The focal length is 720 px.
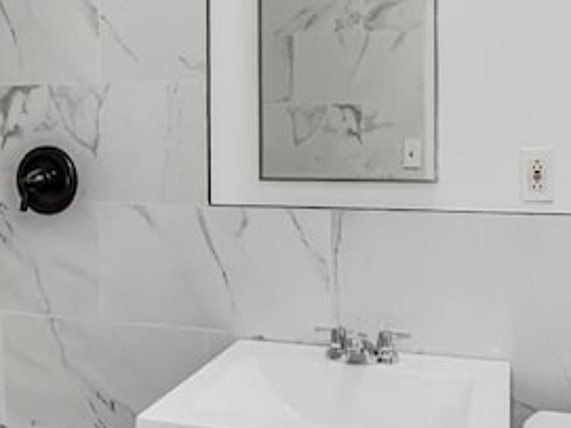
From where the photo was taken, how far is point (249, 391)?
5.08 ft

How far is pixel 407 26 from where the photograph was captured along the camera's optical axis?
151 cm

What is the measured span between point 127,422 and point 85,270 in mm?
388

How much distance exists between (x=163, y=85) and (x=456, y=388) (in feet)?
3.13

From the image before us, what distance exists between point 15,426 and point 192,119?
3.10ft

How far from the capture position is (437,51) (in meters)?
1.52

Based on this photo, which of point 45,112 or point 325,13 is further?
point 45,112

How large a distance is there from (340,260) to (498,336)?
0.37 metres

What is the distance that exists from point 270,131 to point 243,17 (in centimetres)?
28

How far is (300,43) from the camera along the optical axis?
1.58 meters

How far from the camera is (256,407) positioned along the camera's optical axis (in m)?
1.54

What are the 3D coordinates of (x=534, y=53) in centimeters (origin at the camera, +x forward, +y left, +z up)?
(146, -52, 34)

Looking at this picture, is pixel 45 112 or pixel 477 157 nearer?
pixel 477 157

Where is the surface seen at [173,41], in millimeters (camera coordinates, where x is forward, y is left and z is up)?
(1706, 267, 417)

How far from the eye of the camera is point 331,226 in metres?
1.62

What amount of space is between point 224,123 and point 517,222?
0.70 metres

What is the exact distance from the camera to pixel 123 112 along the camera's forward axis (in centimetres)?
177

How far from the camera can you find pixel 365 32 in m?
1.53

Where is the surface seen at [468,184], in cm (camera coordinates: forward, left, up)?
(153, -40, 7)

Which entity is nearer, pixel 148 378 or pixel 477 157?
pixel 477 157

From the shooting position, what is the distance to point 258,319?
171cm
